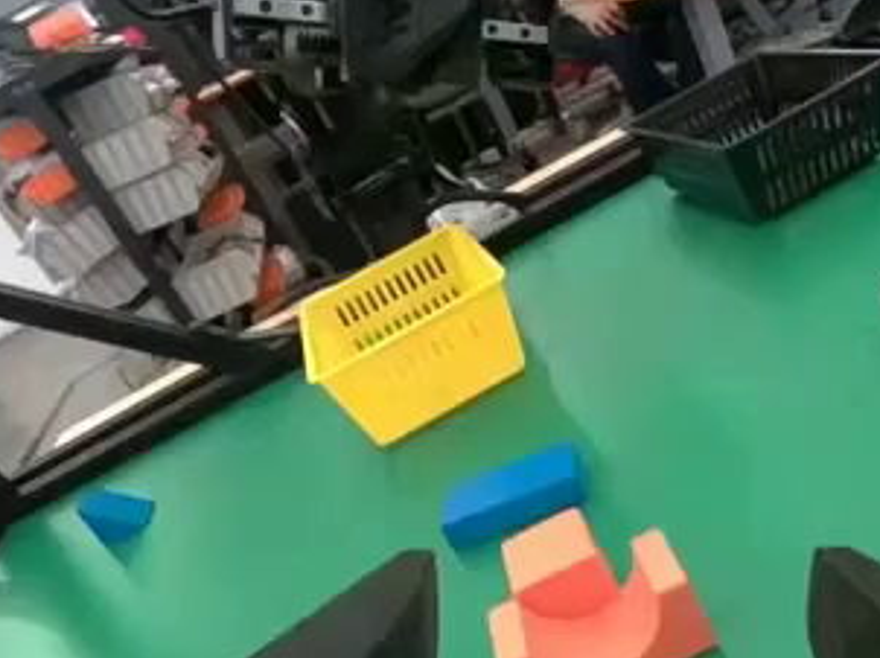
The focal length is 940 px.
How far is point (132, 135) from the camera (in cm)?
254.8
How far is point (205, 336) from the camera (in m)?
0.677
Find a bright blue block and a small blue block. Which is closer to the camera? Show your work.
Bright blue block: at (112, 510), depth: about 57.9 cm
Small blue block: at (534, 487), depth: about 38.1 cm
Compare the depths: 38.1 < 57.9
Closer: small blue block
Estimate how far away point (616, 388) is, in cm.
46.2
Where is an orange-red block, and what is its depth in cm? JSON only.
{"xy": [578, 656], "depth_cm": 28.7}
